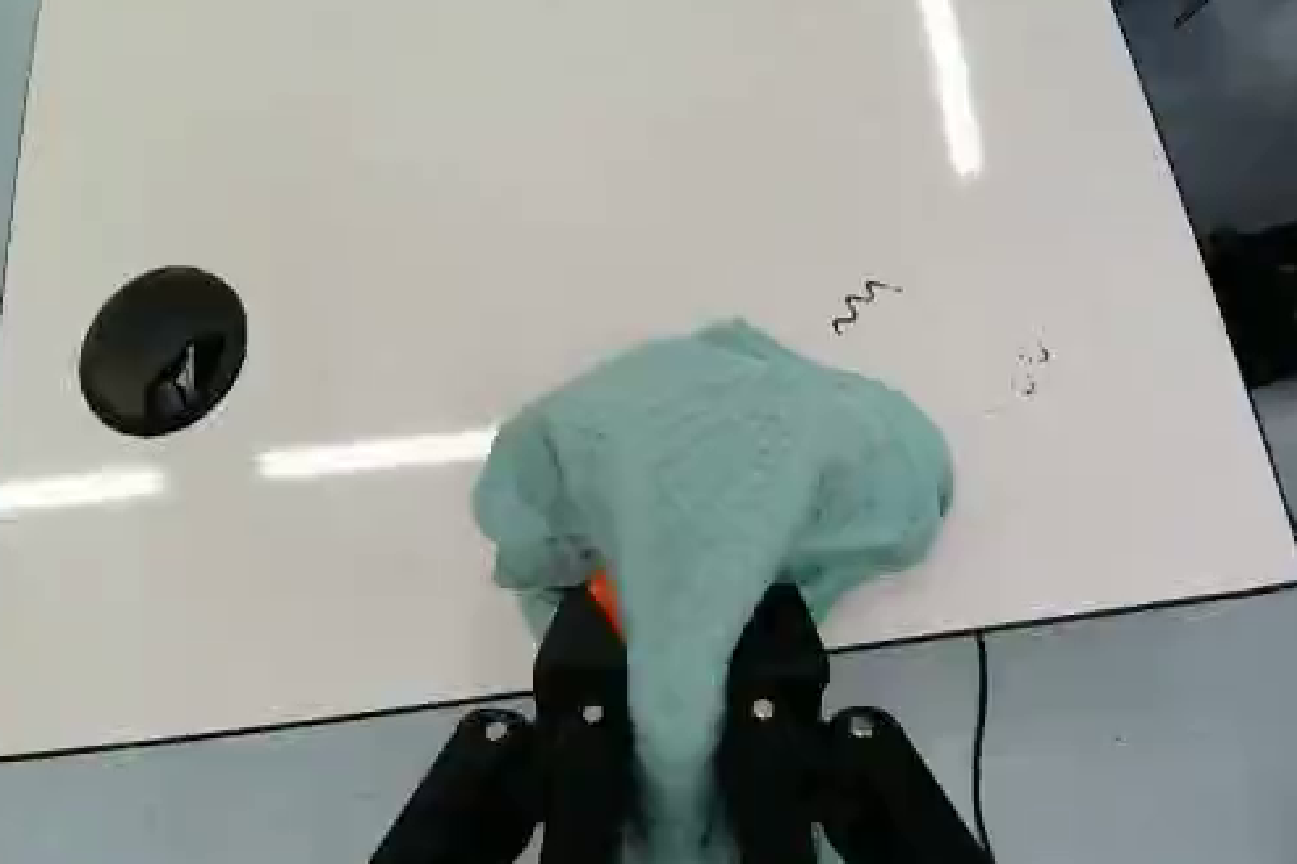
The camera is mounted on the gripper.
A gripper closing on the round dark grommet needs an opening of about 0.077 m.
